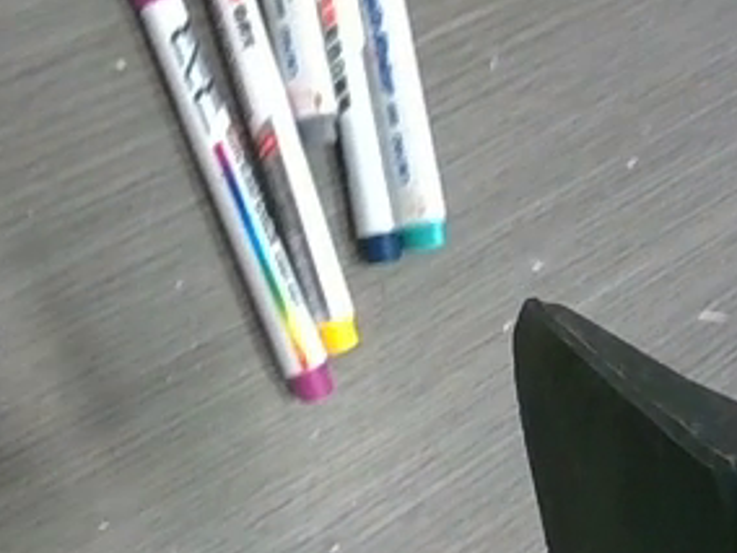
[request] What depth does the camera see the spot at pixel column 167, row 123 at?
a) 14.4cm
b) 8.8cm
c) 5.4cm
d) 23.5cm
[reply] d) 23.5cm
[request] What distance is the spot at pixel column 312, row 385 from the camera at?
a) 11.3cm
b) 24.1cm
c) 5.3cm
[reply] b) 24.1cm
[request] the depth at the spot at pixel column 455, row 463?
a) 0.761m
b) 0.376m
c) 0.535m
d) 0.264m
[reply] d) 0.264m
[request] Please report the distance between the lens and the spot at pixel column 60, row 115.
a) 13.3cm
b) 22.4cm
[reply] b) 22.4cm
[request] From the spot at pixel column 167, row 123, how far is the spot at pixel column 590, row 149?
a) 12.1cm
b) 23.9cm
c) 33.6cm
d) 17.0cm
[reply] a) 12.1cm
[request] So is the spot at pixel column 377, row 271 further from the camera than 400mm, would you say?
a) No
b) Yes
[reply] a) No
